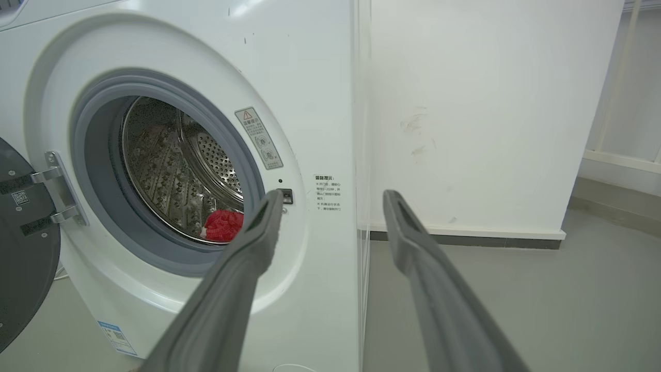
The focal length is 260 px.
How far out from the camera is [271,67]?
0.27m

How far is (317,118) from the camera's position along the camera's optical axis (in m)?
0.28

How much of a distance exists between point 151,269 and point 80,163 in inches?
8.78

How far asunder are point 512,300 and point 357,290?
635mm

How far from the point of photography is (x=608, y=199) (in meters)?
1.08

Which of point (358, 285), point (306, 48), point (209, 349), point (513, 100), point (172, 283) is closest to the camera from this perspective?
point (209, 349)

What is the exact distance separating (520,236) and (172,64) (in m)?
1.12

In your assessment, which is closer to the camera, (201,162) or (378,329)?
(378,329)

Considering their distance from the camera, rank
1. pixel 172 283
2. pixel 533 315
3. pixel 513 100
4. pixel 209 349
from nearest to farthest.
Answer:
pixel 209 349, pixel 172 283, pixel 533 315, pixel 513 100

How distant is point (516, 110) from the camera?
0.77 metres

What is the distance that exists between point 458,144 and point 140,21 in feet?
2.81

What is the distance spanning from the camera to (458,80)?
2.532 ft

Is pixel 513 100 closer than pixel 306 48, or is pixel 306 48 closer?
pixel 306 48

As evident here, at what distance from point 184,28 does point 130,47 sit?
0.10 m

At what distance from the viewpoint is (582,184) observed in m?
1.23

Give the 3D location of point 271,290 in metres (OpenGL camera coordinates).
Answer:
(-0.096, -0.179, -0.420)

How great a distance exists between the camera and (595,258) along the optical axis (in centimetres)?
83.7

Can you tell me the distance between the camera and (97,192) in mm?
431

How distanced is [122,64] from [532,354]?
0.97 m

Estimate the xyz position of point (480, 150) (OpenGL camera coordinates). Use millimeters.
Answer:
(502, 108, -835)

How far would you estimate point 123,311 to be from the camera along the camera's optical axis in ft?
1.71

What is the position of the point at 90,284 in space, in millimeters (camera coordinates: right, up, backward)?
(-498, -214, -507)
